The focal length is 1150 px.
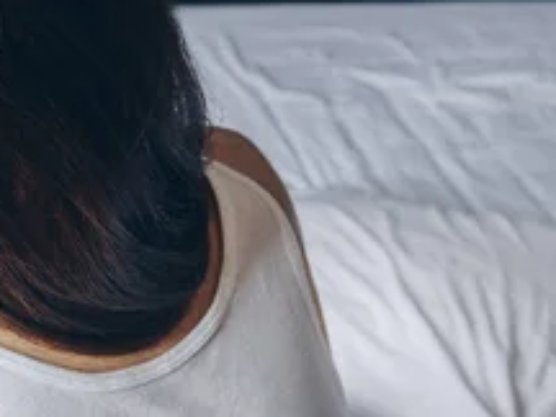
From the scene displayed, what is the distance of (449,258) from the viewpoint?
115cm

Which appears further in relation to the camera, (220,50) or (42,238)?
(220,50)

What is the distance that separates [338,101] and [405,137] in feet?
0.44

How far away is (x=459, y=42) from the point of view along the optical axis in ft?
6.85

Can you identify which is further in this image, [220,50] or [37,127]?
[220,50]

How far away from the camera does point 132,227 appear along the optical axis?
625 mm

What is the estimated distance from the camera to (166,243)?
644 millimetres

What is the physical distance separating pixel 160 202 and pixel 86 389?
12 cm

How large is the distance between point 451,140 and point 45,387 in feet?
4.17

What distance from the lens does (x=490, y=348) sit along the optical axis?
1.07 metres

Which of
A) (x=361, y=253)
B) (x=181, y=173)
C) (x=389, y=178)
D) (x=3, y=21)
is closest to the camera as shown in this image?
(x=3, y=21)

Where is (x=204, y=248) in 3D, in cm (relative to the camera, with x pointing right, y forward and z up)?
(-4, 69, -2)

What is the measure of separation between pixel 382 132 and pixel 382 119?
0.15 feet

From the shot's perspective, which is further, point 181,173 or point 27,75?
point 181,173

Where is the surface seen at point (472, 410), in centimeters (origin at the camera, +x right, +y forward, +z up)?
(16, 103, -17)

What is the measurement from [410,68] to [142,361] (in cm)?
142

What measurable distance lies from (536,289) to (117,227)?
611mm

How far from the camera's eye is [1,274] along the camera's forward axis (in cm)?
59

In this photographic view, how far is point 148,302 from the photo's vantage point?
0.62 metres

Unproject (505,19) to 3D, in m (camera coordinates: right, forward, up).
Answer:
(0.41, 2.18, 0.35)

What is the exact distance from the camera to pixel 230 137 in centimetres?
91

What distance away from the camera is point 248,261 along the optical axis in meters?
0.71

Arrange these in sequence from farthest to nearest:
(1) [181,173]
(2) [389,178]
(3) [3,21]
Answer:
(2) [389,178], (1) [181,173], (3) [3,21]
